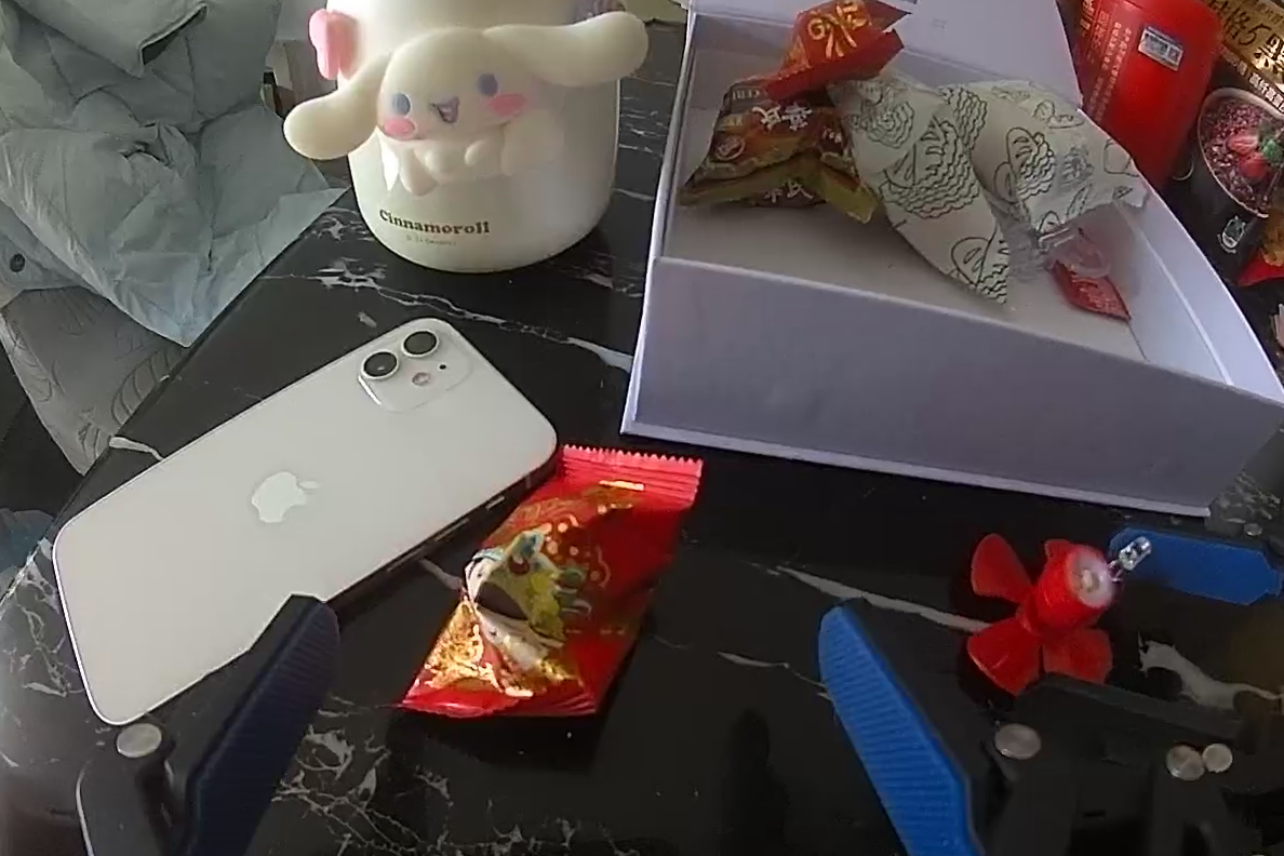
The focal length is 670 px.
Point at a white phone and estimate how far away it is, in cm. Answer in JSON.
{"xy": [352, 468], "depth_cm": 17.0}
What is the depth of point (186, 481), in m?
0.165
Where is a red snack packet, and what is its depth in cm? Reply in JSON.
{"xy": [538, 634], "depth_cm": 12.5}
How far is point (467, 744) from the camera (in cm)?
13.2
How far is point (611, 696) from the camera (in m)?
0.140
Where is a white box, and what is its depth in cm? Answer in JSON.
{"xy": [791, 332], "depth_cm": 15.1}
